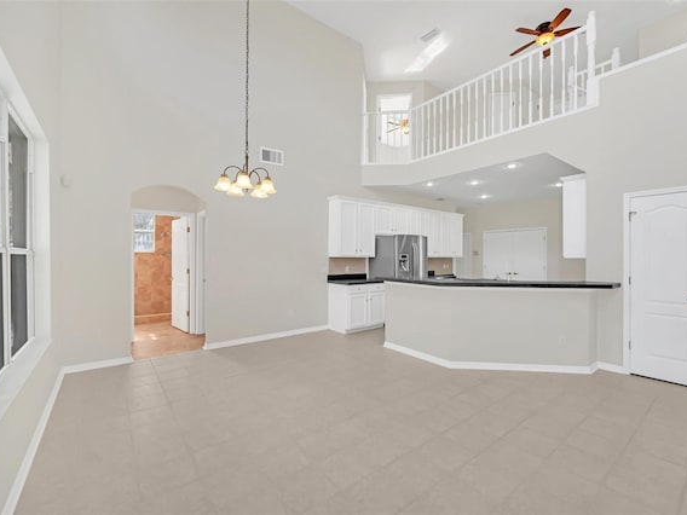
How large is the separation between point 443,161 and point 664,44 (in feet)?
14.2

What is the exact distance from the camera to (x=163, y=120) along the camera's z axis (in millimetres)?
4583

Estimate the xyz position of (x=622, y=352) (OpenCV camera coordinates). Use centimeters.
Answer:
(317, 108, 372)

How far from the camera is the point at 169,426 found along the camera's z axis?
2.69 meters

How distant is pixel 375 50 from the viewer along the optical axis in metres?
6.90

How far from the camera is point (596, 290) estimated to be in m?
3.84

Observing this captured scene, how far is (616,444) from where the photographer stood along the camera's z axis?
2286 mm

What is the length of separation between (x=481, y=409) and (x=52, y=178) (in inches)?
180

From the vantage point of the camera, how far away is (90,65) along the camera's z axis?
161 inches

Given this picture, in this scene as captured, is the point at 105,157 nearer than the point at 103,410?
No

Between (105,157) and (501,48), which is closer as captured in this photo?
(105,157)

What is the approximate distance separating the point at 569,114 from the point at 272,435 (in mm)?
4923

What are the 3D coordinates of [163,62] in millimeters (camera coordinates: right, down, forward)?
(-2399, -2619, 4595)

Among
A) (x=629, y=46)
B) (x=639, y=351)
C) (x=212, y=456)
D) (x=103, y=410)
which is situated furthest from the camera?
(x=629, y=46)

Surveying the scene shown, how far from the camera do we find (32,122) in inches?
108

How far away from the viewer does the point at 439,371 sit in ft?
12.4

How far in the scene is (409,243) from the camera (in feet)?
21.7

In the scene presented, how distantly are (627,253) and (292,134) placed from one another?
5008 mm

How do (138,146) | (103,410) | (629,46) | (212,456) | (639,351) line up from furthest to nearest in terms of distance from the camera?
1. (629,46)
2. (138,146)
3. (639,351)
4. (103,410)
5. (212,456)

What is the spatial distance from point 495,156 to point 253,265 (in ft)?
13.3

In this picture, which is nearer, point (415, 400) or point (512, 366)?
point (415, 400)

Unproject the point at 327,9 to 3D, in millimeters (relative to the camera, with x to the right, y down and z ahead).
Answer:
(-273, -4299, 5832)

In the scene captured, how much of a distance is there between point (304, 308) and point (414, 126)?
4.54 metres
